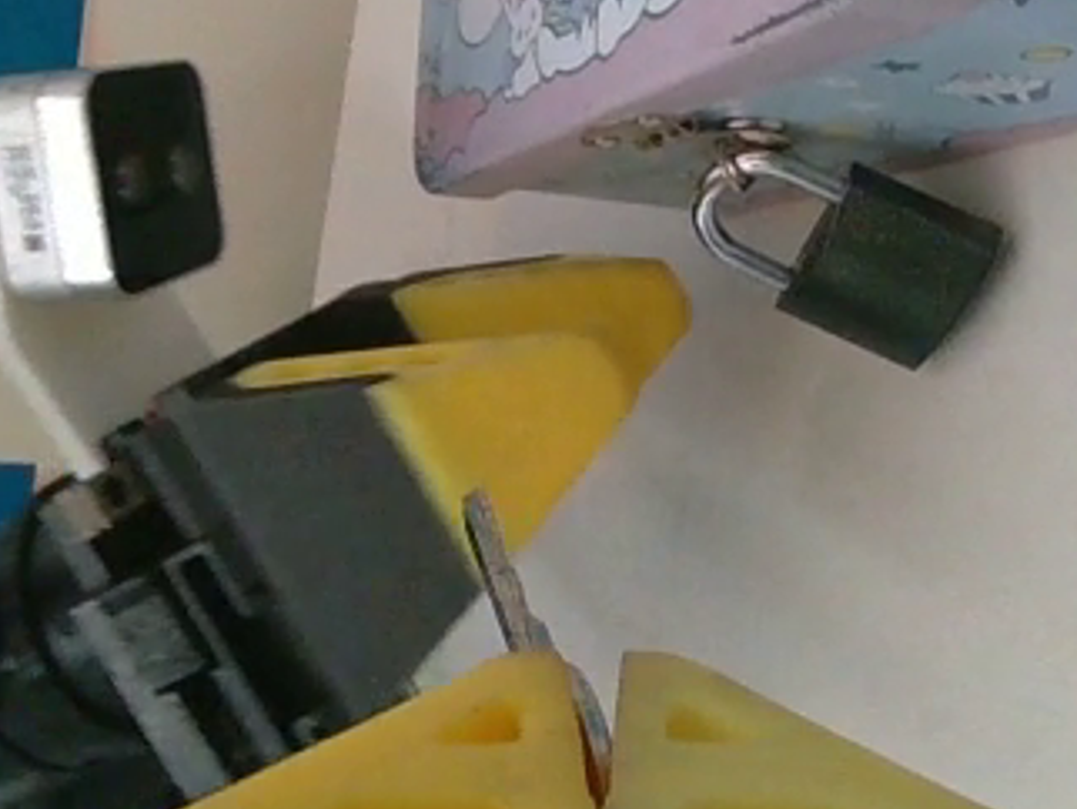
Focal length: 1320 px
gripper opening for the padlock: 3 centimeters
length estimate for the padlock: 5 centimeters
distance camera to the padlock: 22 centimeters
